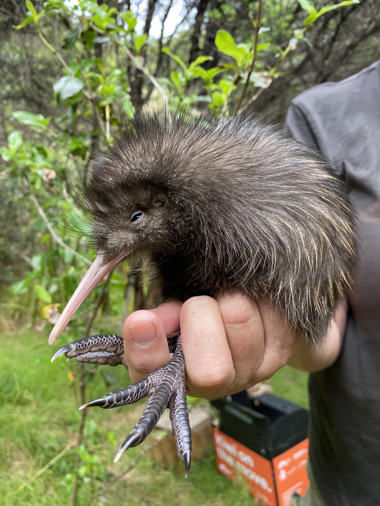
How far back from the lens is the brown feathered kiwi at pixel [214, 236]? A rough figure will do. Around 0.20 meters.
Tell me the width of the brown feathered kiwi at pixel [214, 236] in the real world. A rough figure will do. My estimate is 0.14 meters.
